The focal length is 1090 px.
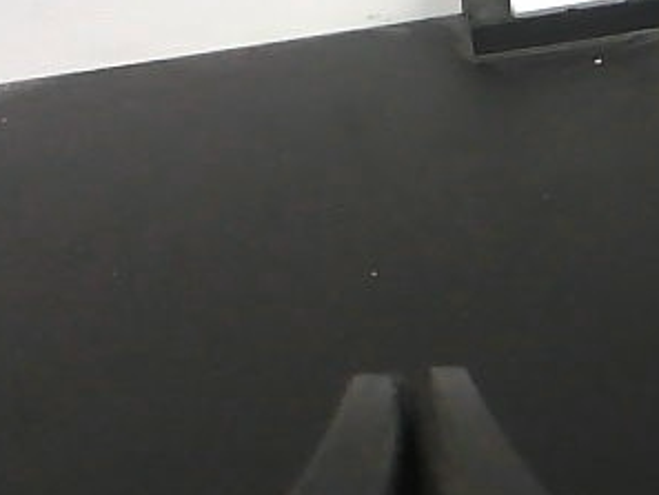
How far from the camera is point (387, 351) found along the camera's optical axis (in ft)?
1.70

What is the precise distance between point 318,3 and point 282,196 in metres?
0.25

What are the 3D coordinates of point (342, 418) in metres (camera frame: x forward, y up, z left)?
(0.106, -0.016, -0.001)

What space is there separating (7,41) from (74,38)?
0.168 ft

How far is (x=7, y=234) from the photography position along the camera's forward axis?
68.1 centimetres

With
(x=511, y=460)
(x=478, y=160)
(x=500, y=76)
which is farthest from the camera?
(x=500, y=76)

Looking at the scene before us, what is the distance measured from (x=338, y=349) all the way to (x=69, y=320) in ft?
0.51

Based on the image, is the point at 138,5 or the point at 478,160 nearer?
the point at 478,160

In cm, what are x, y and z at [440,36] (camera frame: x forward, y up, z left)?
(81.7, 16.0, -8.4)

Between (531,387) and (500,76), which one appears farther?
(500,76)

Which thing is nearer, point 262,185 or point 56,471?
point 56,471

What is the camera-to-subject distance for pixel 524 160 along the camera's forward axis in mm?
644

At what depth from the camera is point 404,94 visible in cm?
74.7

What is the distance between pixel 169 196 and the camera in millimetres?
687

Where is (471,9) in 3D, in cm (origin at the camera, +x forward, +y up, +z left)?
(77.3, 17.2, -10.2)

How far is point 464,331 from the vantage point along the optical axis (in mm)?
520

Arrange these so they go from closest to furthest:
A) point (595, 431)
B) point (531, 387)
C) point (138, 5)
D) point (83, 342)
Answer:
1. point (595, 431)
2. point (531, 387)
3. point (83, 342)
4. point (138, 5)

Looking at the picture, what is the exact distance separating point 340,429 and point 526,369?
1.305 feet

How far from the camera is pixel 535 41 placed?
0.77 meters

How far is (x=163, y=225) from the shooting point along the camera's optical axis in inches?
25.84

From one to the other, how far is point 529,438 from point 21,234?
1.184 feet

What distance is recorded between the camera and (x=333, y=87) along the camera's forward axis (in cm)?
77.7

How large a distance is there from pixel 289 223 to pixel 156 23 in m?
0.30
